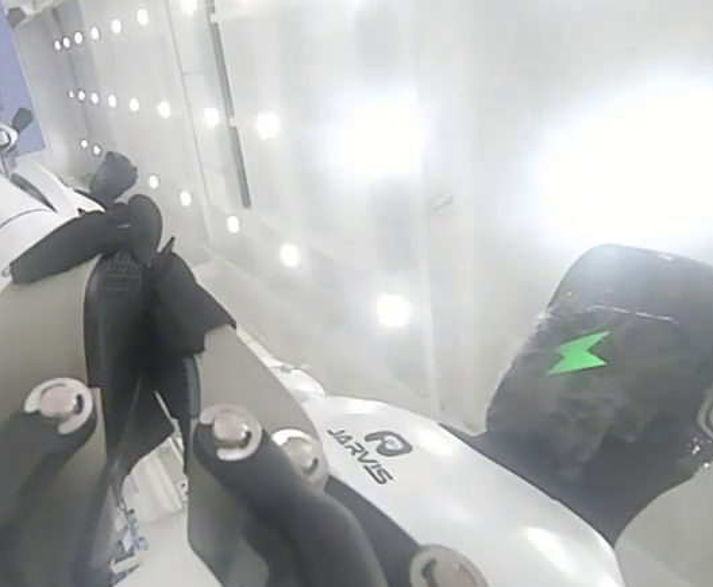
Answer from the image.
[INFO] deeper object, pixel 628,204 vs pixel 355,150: pixel 355,150
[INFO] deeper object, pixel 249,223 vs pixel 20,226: pixel 249,223
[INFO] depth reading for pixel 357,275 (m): 5.43
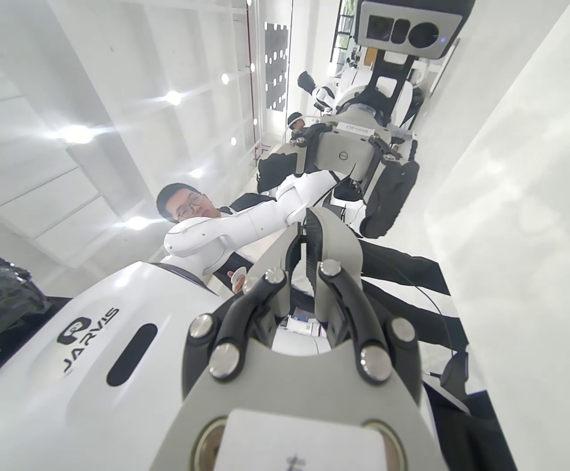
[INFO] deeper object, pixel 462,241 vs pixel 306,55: pixel 306,55
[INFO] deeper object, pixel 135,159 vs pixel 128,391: pixel 135,159
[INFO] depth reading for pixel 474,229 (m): 0.35
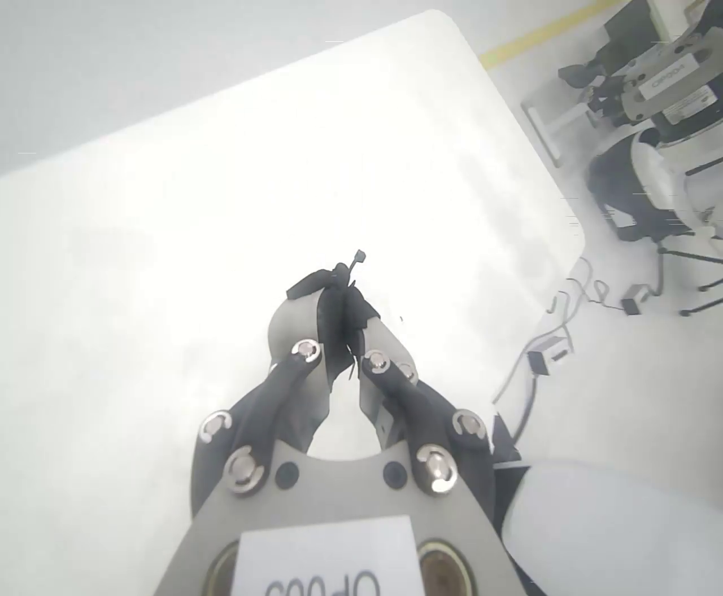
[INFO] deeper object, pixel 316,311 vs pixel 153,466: pixel 153,466
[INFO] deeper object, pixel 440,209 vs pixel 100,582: pixel 440,209
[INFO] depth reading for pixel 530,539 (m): 0.33
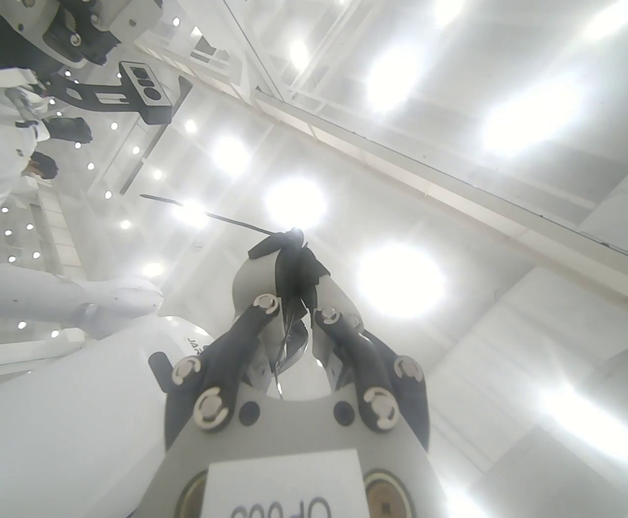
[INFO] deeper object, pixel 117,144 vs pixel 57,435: pixel 117,144
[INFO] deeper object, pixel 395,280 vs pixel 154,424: pixel 395,280
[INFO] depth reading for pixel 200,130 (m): 5.06
